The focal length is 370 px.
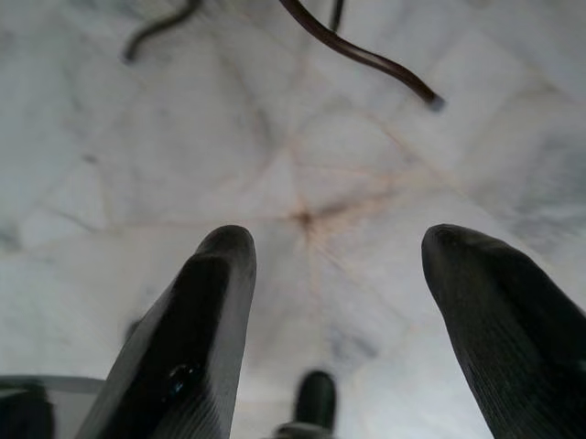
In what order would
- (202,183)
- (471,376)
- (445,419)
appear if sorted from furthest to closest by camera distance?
(202,183)
(445,419)
(471,376)

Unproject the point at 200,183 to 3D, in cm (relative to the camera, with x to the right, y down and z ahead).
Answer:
(-19.3, -7.2, 76.3)

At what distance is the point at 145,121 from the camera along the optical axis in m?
0.809

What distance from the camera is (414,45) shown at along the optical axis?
2.513 feet

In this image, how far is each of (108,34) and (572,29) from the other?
1039 millimetres

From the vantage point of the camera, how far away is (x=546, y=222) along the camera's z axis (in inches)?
24.71

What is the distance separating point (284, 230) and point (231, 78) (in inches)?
14.63

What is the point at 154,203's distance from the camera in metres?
0.776

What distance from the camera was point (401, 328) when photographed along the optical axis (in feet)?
2.038

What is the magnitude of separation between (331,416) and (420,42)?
74.1cm

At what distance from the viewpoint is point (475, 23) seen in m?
0.801

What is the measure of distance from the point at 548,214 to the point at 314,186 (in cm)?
40.6

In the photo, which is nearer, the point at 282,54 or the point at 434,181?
the point at 434,181

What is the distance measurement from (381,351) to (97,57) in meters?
0.866

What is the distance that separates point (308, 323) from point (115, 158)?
0.542 meters

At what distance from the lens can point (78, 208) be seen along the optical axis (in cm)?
79.7

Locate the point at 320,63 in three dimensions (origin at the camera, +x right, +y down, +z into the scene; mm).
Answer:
(58, -324, 769)

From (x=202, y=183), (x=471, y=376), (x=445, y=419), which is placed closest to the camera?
(x=471, y=376)

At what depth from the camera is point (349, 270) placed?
651mm

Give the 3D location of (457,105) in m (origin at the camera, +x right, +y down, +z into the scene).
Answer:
(0.321, -0.221, 0.720)

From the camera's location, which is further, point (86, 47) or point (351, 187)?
point (86, 47)

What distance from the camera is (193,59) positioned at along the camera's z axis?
2.696ft

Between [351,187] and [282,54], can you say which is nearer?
[351,187]
